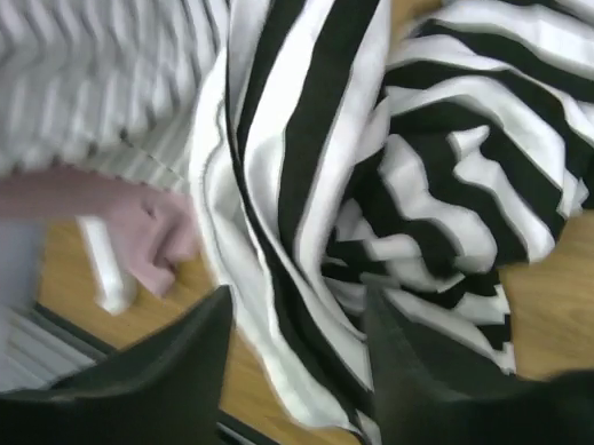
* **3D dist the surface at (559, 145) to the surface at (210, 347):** 22.3 cm
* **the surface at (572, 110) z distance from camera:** 24.5 cm
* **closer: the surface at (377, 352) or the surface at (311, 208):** The surface at (377, 352)
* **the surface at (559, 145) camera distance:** 24.1 cm
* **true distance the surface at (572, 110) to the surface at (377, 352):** 21.4 cm
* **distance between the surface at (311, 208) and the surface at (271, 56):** 6.7 cm
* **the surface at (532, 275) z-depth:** 27.7 cm
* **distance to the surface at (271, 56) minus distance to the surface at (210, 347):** 8.3 cm
